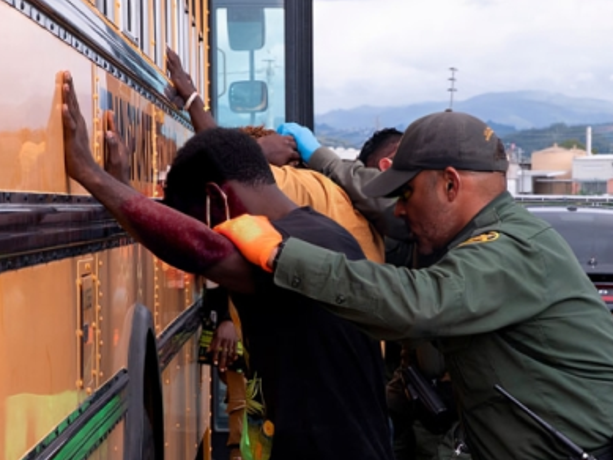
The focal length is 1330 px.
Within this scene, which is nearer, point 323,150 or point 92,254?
point 92,254

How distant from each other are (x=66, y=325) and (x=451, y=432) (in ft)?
8.00

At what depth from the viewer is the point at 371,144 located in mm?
5514

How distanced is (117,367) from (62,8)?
1066 mm

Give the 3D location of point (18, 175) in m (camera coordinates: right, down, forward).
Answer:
(-0.48, -0.09, 2.23)

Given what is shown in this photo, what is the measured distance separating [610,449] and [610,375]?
0.53 ft

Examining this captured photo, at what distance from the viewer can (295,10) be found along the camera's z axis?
757cm

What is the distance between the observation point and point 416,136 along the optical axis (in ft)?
9.62

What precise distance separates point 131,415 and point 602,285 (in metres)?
5.72

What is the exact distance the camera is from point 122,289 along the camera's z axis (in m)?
3.56

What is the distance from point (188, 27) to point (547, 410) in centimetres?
350

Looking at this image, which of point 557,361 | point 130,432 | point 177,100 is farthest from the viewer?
point 177,100

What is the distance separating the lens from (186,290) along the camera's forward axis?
18.7 ft

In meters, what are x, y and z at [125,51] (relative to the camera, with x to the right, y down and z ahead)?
(-0.49, -0.49, 3.63)

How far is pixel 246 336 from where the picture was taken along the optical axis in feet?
9.77

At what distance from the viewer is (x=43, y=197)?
2.43 metres

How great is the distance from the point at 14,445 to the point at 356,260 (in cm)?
88

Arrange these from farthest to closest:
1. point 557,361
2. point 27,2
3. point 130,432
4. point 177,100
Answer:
point 177,100 > point 130,432 > point 557,361 > point 27,2

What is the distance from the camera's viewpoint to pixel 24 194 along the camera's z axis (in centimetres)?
225

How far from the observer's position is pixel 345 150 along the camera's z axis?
1385 centimetres

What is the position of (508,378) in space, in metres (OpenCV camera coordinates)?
(0.43, 0.32, 2.88)

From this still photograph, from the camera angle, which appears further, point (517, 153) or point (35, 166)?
point (517, 153)

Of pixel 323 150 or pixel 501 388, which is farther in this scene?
pixel 323 150
